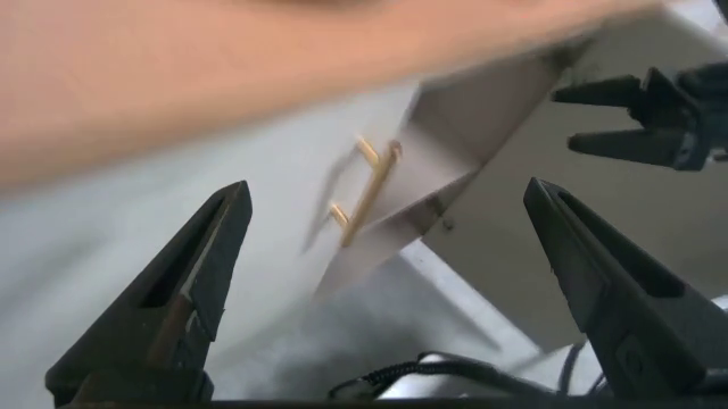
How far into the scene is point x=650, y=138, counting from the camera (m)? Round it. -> 0.31m
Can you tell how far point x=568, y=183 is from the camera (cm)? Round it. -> 63cm
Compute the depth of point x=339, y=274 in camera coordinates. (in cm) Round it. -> 82cm
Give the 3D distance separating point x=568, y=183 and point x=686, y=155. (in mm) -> 334mm
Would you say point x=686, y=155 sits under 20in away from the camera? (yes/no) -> Yes
